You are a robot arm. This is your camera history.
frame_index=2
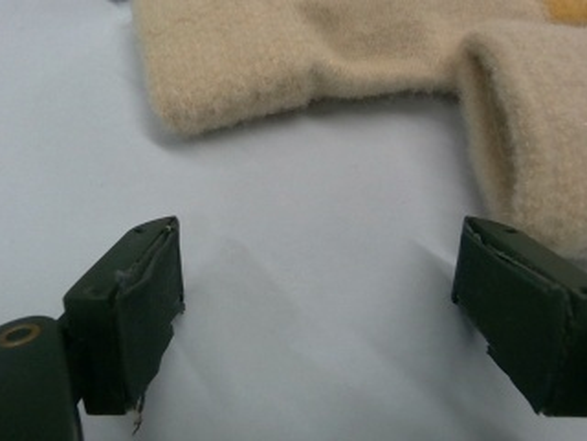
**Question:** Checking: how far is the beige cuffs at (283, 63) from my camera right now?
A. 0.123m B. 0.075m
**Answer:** A

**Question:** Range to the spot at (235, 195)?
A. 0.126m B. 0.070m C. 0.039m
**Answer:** A

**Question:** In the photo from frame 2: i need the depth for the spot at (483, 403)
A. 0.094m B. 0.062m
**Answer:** A

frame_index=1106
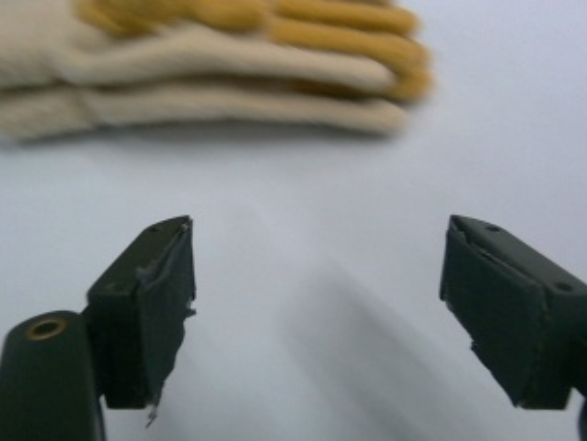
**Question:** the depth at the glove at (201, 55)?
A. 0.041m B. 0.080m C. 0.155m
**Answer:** C

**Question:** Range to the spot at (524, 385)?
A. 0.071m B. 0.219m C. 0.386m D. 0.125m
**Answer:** A

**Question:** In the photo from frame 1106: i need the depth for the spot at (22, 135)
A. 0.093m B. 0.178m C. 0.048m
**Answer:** B

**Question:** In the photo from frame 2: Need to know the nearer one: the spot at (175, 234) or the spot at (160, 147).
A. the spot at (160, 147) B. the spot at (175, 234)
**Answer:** B

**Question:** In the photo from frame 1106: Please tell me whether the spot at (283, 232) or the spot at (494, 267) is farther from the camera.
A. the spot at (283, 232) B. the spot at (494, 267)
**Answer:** A

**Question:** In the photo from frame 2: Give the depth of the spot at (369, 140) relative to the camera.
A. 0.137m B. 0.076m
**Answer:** A

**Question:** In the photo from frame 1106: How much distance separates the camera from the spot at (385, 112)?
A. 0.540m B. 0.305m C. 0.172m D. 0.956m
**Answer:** C

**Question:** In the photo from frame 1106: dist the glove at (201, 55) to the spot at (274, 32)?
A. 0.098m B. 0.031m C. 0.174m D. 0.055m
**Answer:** B

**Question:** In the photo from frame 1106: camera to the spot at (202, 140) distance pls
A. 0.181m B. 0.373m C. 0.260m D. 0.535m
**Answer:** A

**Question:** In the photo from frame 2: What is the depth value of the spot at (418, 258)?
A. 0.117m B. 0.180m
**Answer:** A

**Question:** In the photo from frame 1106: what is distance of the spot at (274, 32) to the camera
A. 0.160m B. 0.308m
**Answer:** A

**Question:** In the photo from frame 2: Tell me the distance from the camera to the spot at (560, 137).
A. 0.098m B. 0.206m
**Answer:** A

